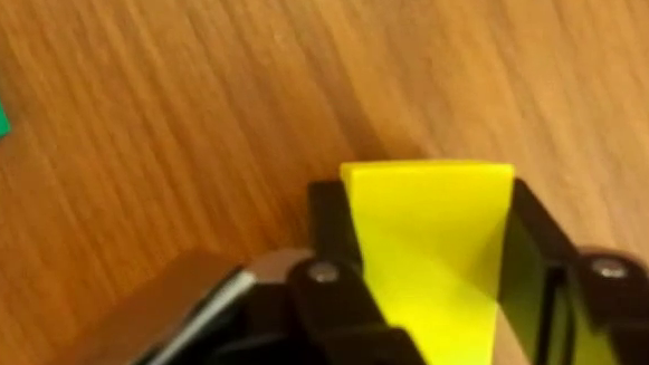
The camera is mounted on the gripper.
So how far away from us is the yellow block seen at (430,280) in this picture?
16.6 cm.
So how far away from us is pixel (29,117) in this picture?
17.1 cm.
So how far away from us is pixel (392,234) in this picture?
16.3 cm.
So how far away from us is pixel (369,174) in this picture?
16.0 cm.
